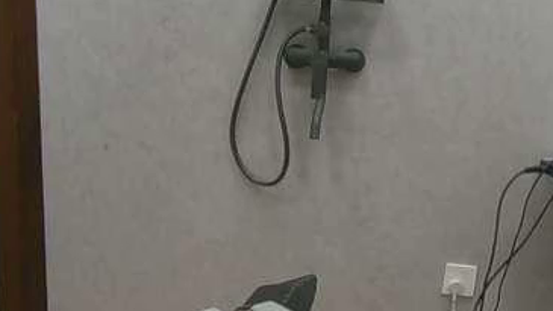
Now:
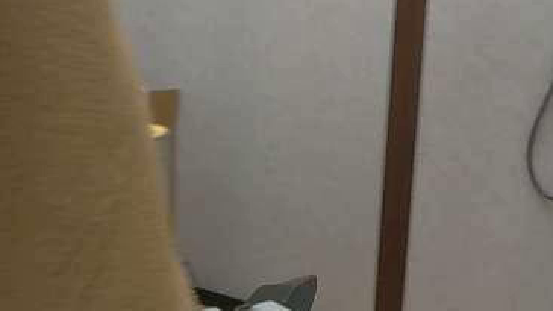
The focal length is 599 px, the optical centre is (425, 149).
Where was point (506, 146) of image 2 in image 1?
[205, 129]
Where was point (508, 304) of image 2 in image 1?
[224, 301]
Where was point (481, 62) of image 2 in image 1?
[167, 36]
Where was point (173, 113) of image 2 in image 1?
out of view
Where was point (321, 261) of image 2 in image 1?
out of view
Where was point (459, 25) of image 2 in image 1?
out of view
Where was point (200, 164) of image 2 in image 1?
out of view
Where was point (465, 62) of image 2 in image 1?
[149, 36]
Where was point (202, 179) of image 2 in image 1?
out of view
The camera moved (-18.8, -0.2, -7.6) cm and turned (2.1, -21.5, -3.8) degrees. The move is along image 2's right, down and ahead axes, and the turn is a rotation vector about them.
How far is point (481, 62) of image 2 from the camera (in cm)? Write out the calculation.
Match in image 1: (167, 36)
Lens distortion: small
Corrected for the turn = (167, 36) rotated by (-2.1, 21.5, 3.8) degrees = (413, 59)
Disparity in x = 413 - 481 = -68 px
Pixels from centre = 413 - 425 = -12 px
Depth = (focal length * move right - pixels from centre * move ahead) / disparity = (599 * (-18.8) - (-12) * (-7.6)) / (-68) = (-11261.2 - 91.2) / (-68) = -11352.4 / (-68) = 166.9 cm
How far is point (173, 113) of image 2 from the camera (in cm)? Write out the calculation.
Match in image 1: out of view, so can't triangulate
Estimated depth: about 206.1 cm
